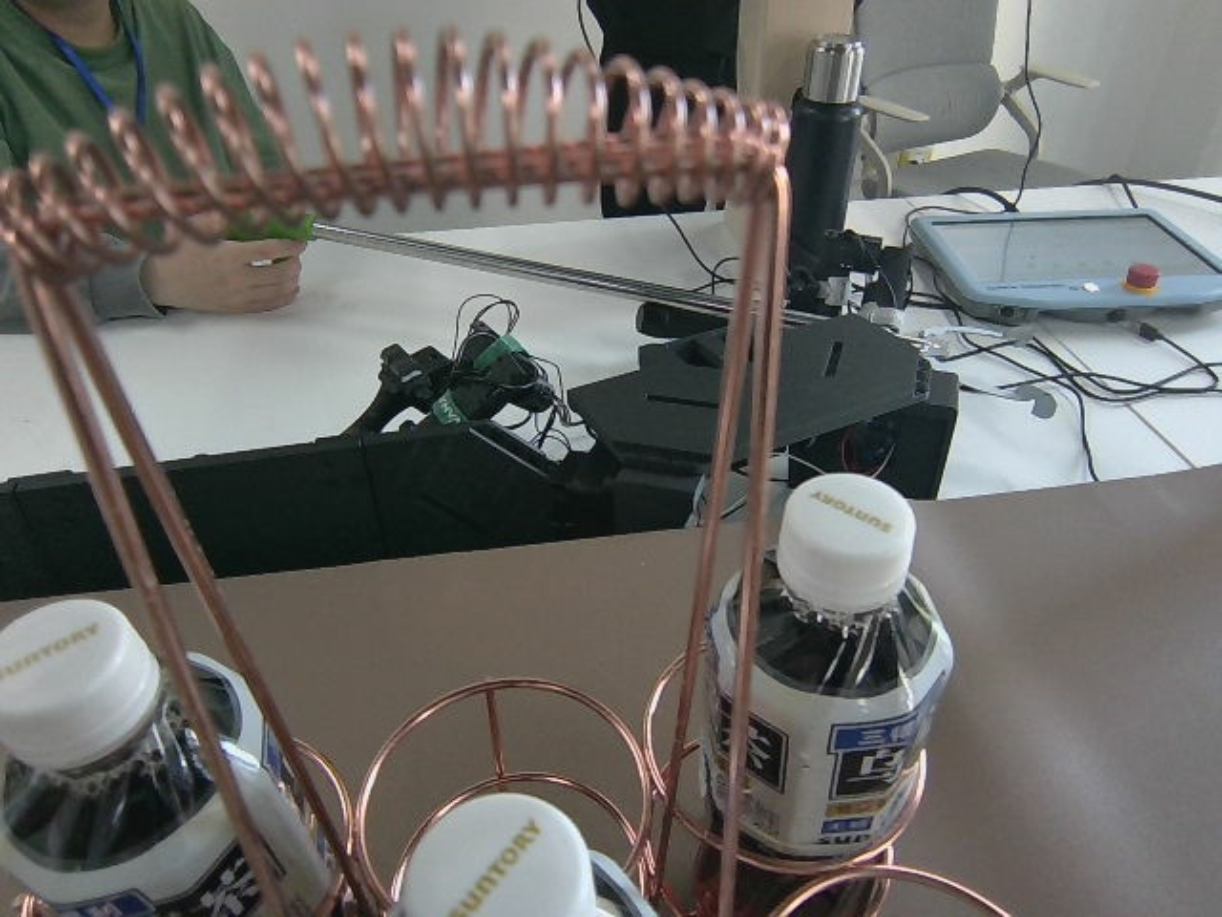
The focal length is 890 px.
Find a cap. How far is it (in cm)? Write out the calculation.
Location: (79, 669)
Endpoints: (80, 600), (80, 765)
Apparent span = 765 - 600 = 165 px
True span ≈ 3.3 cm
Distance = focal length × true span / apparent span = 890 × 3.3 / 165 = 17.8 cm
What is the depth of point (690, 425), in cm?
55.9
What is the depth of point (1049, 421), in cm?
79.0
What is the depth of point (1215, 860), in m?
0.362
